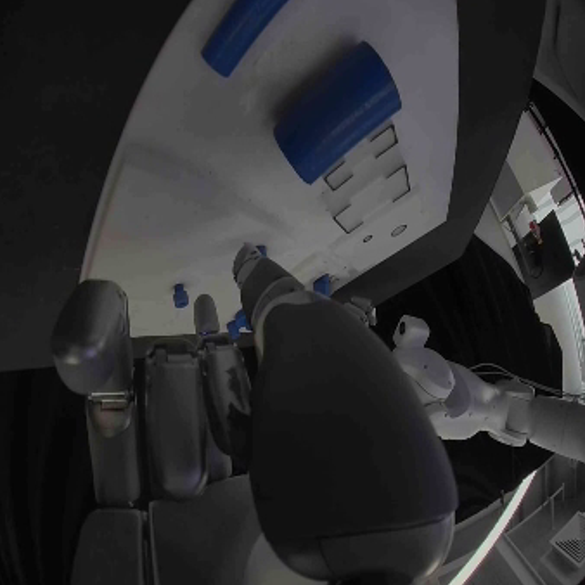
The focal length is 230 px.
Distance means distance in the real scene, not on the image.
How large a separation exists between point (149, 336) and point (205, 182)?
23.1 centimetres

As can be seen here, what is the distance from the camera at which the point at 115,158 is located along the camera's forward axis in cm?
9.2

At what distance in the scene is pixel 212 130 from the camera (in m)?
0.108

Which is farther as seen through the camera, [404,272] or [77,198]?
[404,272]

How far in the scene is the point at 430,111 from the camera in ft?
0.470

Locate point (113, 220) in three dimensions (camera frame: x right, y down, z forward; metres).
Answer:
(-0.096, -0.035, 0.103)

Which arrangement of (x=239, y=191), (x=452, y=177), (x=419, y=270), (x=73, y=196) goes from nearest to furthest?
1. (x=73, y=196)
2. (x=239, y=191)
3. (x=452, y=177)
4. (x=419, y=270)

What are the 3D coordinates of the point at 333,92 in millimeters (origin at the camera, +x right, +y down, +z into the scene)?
(21, -76, 97)

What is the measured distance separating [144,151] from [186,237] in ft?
0.188

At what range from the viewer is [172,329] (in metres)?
0.288

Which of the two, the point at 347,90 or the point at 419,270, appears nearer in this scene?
the point at 347,90

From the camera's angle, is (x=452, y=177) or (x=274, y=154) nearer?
(x=274, y=154)

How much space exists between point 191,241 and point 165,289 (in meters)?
0.055

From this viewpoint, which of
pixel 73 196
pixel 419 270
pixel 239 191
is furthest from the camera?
pixel 419 270

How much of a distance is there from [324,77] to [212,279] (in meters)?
0.155

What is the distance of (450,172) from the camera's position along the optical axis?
0.725 ft

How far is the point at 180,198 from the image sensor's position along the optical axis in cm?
12.0

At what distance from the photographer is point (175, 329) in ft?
0.961

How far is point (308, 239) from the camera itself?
0.803 feet

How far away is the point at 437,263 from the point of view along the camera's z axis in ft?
1.917

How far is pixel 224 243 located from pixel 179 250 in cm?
3.4

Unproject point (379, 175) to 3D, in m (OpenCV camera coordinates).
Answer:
(0.066, -0.072, 0.165)

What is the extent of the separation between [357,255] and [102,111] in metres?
0.292
